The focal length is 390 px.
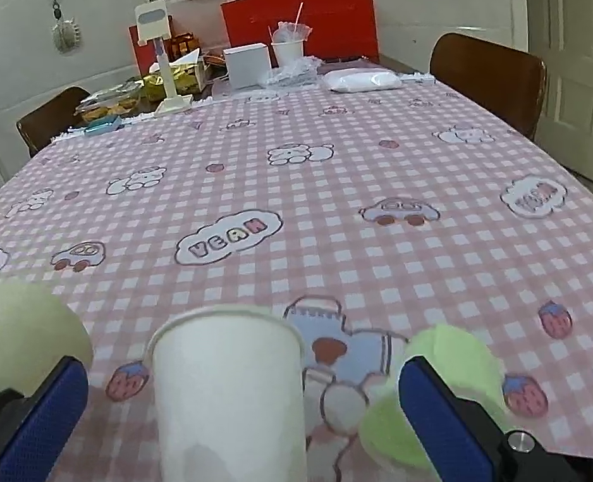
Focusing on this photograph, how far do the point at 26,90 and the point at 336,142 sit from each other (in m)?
1.28

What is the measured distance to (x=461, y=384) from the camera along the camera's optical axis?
0.417ft

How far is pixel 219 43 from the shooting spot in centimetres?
112.8

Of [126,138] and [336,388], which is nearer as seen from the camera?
[336,388]

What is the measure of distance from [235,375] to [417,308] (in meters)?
0.14

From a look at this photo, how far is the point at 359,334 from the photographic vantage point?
0.758 ft

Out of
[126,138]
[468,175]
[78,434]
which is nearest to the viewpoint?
[78,434]

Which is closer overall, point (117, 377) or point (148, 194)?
point (117, 377)

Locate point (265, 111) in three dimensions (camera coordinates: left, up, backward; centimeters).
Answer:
(4.9, 21.8, -63.1)

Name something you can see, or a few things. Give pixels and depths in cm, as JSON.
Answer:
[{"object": "white paper cup", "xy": [234, 420], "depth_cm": 12.8}, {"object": "small bright green cup", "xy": [464, 362], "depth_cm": 14.0}]

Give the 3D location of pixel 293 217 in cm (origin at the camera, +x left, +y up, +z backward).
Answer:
(0.2, 2.0, -34.5)

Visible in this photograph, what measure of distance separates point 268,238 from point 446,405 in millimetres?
249

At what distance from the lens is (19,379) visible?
13.6 cm

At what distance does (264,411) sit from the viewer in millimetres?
134

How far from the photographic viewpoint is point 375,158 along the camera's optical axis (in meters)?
0.43

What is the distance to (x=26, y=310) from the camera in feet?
0.53

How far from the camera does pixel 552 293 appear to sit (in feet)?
0.77

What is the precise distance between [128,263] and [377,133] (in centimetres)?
34.6
